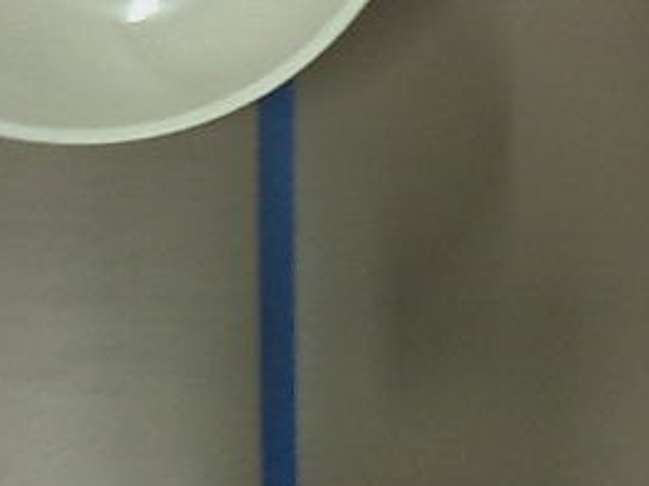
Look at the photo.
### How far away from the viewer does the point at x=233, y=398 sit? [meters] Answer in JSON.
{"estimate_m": 0.316}

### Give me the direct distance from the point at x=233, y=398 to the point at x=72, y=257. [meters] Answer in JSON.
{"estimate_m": 0.058}

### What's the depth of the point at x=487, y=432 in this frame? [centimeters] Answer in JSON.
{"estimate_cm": 31.4}

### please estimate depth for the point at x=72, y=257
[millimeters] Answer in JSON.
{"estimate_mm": 317}

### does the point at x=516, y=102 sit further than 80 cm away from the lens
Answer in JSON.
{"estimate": false}

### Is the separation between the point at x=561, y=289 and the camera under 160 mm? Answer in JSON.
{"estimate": false}

